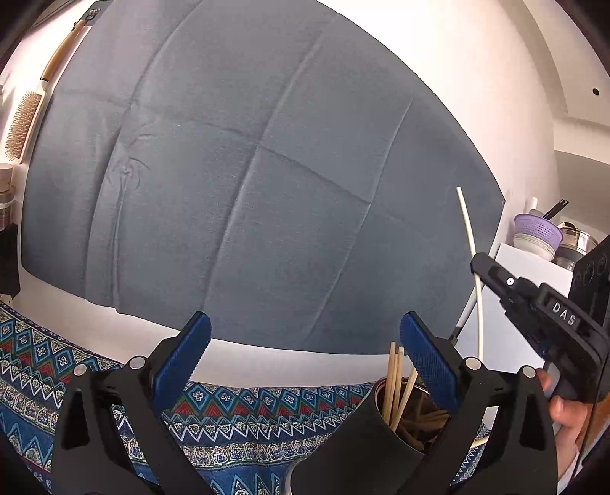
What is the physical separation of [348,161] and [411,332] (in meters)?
0.304

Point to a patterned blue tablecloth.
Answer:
(45, 362)

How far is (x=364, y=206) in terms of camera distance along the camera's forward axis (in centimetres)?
38.0

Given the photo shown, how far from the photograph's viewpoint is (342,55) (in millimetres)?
284

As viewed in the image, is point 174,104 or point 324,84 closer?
point 174,104

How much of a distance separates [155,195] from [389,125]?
1.269 feet

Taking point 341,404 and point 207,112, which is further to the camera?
point 341,404

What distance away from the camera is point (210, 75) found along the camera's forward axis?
0.235 meters

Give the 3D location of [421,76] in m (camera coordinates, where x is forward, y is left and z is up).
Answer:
(0.344, -0.242, 0.355)

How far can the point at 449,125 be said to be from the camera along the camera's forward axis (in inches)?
15.99

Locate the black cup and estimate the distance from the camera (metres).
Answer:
(362, 442), 0.119 metres

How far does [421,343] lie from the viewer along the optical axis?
8.7 centimetres

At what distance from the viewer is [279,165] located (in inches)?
12.18

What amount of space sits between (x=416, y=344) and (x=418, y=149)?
41.7 centimetres

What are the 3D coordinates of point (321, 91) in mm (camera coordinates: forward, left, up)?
(296, -26, 235)

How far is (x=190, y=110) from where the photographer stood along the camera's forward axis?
0.243 metres

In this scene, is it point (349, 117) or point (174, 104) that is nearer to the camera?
point (174, 104)

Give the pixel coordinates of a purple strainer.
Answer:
(538, 229)

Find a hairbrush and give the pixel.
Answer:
(22, 126)

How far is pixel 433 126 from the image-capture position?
1.280 ft

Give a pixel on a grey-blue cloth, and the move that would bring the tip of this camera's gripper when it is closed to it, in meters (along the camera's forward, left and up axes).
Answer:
(247, 171), offset (0.166, 0.075, 0.136)

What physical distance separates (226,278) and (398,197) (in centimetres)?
32.8
